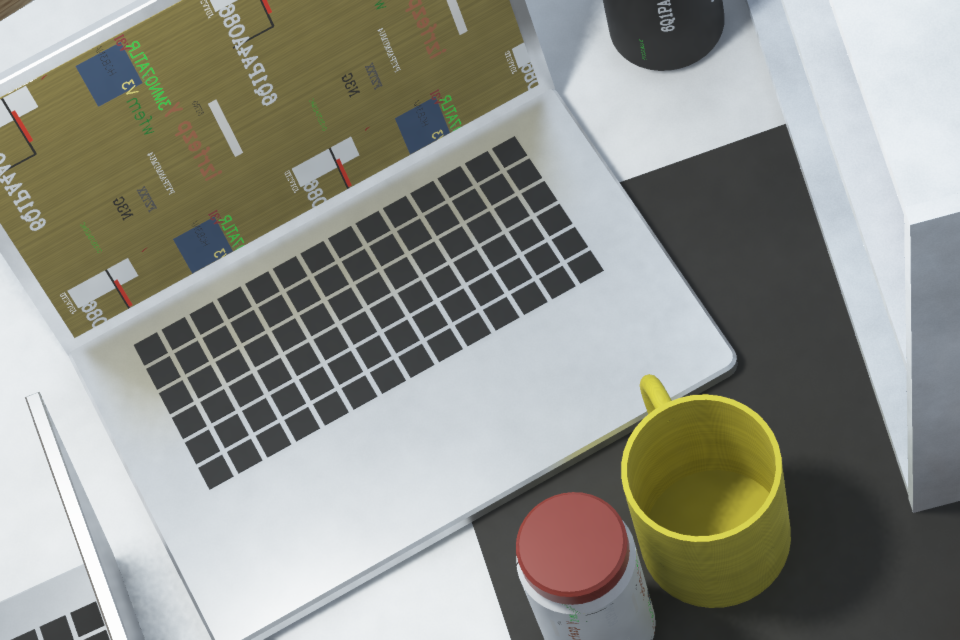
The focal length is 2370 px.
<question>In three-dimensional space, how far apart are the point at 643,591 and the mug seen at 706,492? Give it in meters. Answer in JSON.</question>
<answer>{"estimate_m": 0.11}</answer>
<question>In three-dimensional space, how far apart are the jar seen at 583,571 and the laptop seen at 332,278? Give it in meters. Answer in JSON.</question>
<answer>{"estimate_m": 0.31}</answer>
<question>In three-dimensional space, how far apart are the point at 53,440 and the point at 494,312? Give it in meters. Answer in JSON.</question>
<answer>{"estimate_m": 0.31}</answer>
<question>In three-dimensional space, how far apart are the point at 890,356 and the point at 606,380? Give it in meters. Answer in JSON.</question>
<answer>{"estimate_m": 0.16}</answer>
